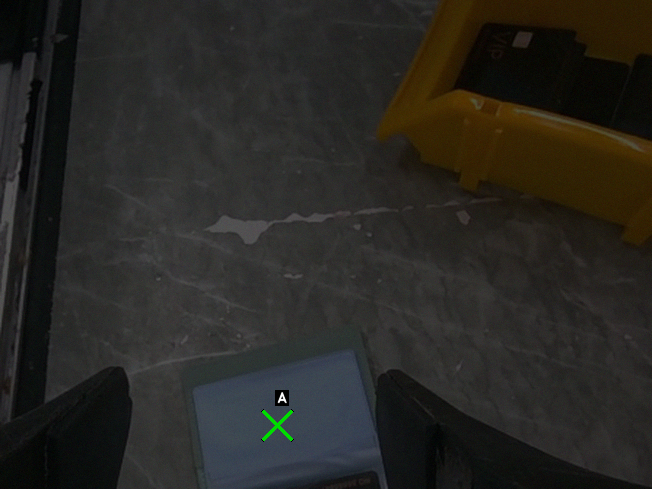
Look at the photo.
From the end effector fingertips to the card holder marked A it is 161 millimetres.
